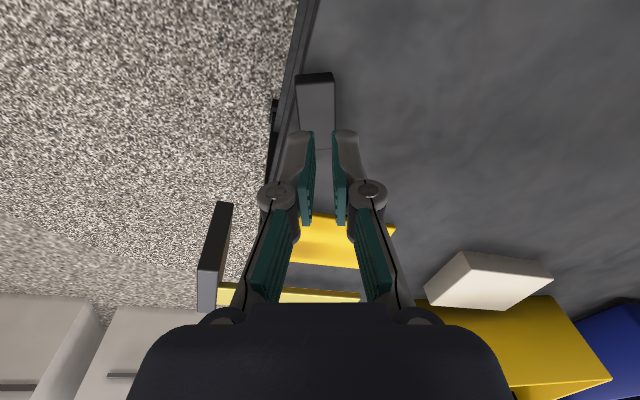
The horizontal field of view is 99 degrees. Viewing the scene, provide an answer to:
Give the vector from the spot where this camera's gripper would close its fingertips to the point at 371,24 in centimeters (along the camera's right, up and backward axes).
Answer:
(2.9, 9.0, -2.9)

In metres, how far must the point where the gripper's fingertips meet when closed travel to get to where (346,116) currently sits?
0.085

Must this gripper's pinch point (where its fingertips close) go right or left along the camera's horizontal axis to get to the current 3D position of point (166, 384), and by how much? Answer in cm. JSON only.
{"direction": "left", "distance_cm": 2.9}

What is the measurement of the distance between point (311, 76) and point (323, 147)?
0.049 m

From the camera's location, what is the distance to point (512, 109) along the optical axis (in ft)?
0.691

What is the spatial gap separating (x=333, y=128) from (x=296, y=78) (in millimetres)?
40

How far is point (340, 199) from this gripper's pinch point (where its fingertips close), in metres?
0.031

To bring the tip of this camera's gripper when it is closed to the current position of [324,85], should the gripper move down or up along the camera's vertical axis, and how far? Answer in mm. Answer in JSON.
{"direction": "up", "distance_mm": 55}

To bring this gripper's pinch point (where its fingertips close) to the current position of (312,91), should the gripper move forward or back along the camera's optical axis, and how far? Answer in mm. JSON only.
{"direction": "forward", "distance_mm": 36}

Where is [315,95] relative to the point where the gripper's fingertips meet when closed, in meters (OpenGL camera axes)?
(-0.005, 0.050, -0.038)

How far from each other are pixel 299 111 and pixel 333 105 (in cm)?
2.3

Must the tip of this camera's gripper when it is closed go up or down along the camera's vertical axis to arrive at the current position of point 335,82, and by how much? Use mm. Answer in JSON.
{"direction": "up", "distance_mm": 57}

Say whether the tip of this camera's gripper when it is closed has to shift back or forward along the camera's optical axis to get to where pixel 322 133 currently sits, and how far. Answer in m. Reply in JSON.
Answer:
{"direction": "forward", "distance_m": 0.057}

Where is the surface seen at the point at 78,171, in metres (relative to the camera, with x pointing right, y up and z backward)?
(-1.079, 0.127, -1.216)

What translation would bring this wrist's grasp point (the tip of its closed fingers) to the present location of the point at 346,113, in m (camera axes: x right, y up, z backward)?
(0.018, 0.048, -0.067)

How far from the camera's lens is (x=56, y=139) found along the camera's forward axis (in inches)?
43.51

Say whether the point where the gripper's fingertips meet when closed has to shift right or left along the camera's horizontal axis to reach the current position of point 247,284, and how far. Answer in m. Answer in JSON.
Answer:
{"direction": "left", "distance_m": 0.023}

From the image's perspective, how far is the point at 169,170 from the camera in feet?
4.095

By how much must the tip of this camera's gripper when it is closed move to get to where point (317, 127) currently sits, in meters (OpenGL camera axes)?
(-0.003, 0.034, -0.054)

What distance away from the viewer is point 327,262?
32.1 centimetres
